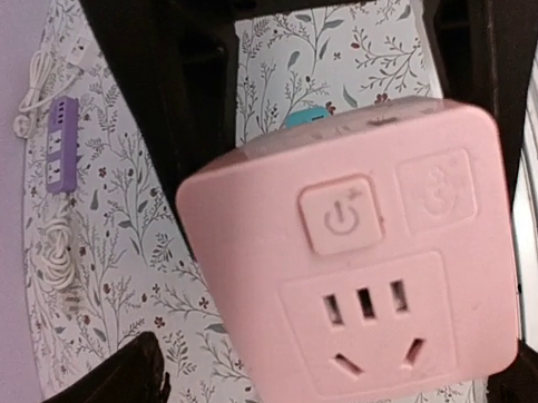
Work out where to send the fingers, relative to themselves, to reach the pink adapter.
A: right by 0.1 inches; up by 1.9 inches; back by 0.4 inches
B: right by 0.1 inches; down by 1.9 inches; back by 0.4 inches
A
